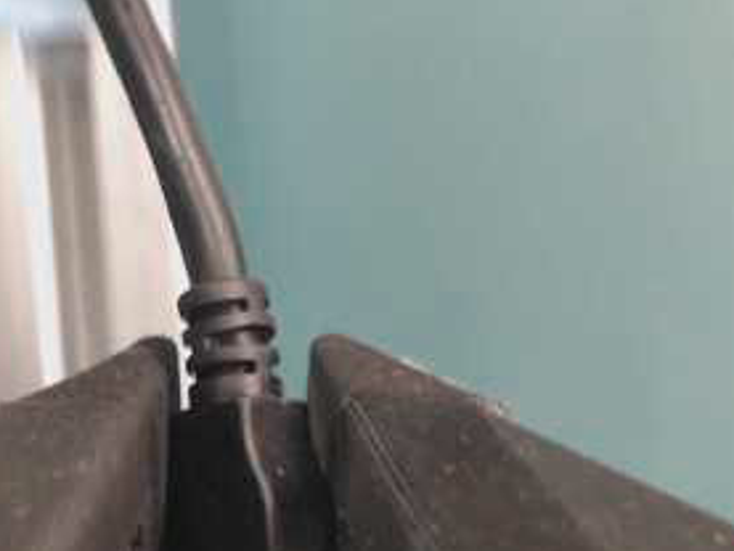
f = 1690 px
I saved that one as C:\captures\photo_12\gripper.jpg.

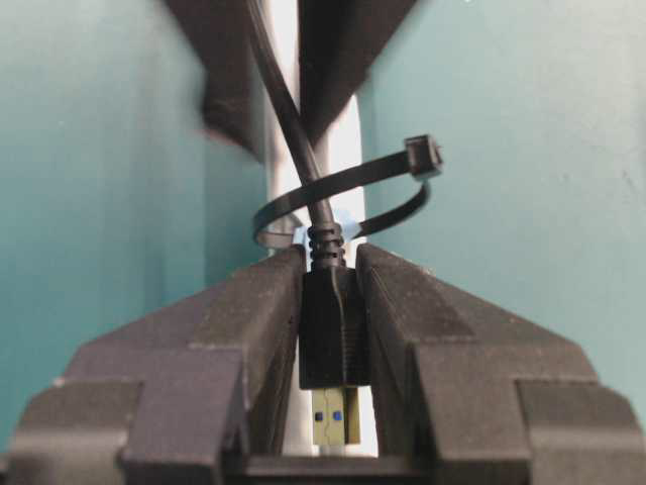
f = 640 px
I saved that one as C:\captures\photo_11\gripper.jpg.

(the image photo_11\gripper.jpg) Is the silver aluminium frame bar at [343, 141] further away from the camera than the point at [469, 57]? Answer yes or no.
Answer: no
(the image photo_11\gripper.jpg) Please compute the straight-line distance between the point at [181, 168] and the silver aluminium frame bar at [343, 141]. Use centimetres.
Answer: 6.1
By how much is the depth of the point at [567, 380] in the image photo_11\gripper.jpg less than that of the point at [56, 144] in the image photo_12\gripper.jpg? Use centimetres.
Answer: 13.7
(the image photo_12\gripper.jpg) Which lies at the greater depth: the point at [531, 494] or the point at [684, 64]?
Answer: point at [684, 64]
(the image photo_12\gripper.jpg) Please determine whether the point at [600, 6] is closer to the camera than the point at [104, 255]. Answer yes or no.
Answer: no
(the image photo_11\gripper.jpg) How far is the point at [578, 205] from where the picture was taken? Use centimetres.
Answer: 24.0
